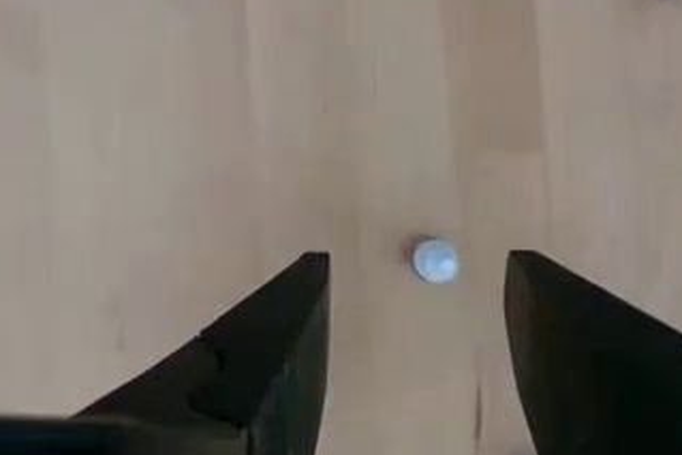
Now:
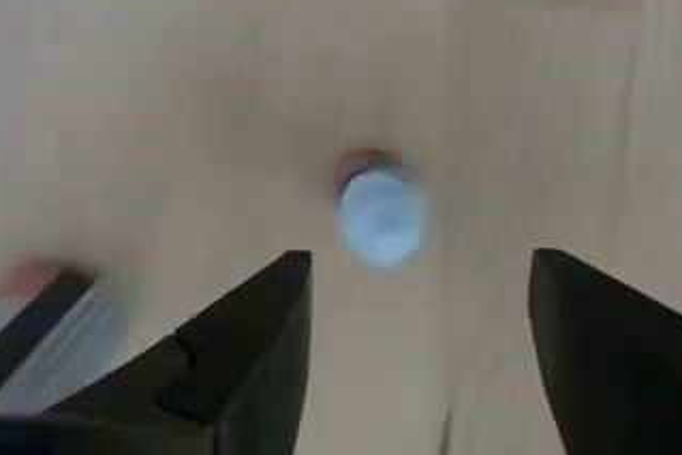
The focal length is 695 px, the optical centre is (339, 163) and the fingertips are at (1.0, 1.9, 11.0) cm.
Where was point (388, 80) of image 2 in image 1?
[424, 193]
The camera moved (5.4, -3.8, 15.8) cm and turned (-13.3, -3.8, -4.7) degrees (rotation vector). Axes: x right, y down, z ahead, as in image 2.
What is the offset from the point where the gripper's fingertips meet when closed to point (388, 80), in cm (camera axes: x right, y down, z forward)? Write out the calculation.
Match in image 1: (424, 193)
Lens distortion: small
With the camera's turn undone = (424, 193) rotated by (13.3, 3.8, 4.7) degrees = (477, 39)
Parallax in x = 477 - 388 = 89 px
Pixels from centre = 477 - 339 = 138 px
Depth = (focal length * move right - pixels from centre * move ahead) / parallax = (695 * 5.4 - 138 * 15.8) / 89 = (3753 - 2180.4) / 89 = 1572.6 / 89 = 17.7 cm
Right of the camera = (x - centre x) * depth / focal length = (388 - 339) * 17.7 / 695 = 1.2 cm
Down from the camera = (y - centre y) * depth / focal length = (80 - 163) * 17.7 / 695 = -2.1 cm
From the fingertips = (right, down, depth) - fingertips = (1.2, -2.1, 17.7) - (1.0, 1.9, 11.0) = (0.2, -4.0, 6.7) cm
Between the fingers? no
